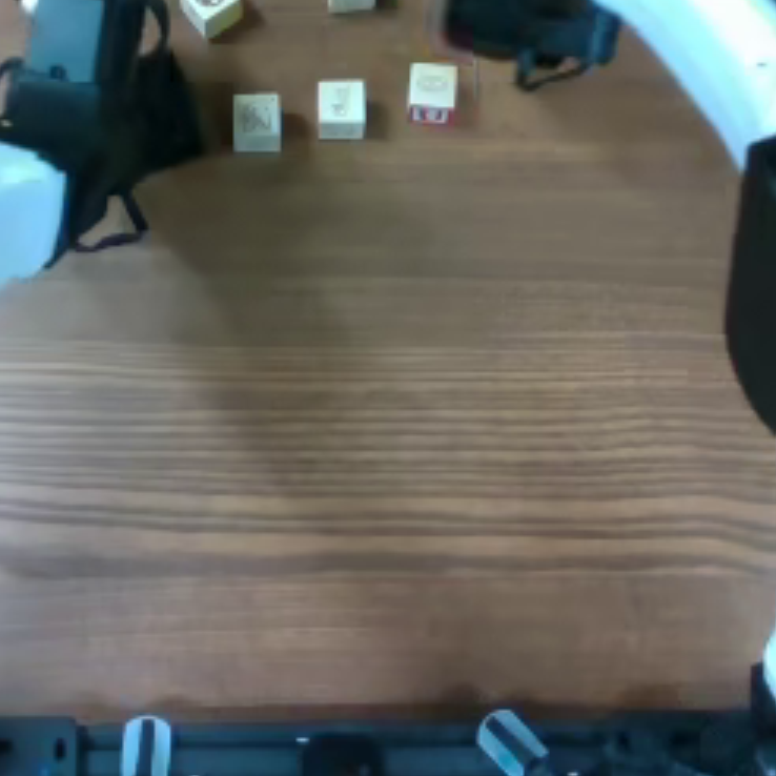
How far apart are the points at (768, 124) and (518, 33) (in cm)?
31.5
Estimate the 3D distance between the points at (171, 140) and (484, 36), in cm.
19.2
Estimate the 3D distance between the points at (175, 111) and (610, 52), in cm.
25.6
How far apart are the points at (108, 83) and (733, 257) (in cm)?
33.9
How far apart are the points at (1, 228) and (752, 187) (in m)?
0.309
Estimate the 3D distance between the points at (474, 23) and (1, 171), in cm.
32.4
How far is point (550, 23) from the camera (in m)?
0.803
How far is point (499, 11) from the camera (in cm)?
82.8
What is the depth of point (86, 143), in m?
0.699
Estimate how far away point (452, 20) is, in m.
0.835
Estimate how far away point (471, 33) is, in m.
0.834
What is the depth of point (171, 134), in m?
0.850
